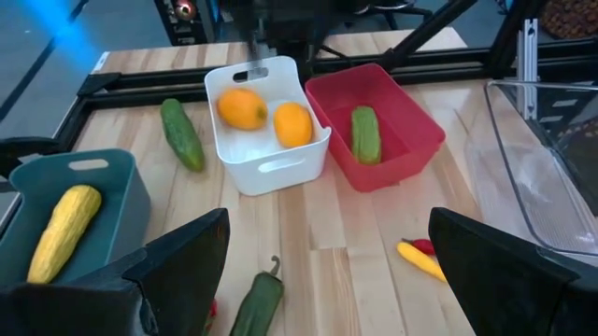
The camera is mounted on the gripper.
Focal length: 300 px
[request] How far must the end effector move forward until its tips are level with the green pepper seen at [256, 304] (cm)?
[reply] 14 centimetres.
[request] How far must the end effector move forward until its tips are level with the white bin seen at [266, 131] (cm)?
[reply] 37 centimetres.
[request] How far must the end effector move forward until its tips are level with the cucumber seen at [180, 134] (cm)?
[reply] 33 centimetres.
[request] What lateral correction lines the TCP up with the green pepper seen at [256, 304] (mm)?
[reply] Left: 56 millimetres.
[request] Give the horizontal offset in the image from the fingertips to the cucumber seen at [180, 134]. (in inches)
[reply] Left: 7 inches.
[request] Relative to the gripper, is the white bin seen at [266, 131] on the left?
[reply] Yes.
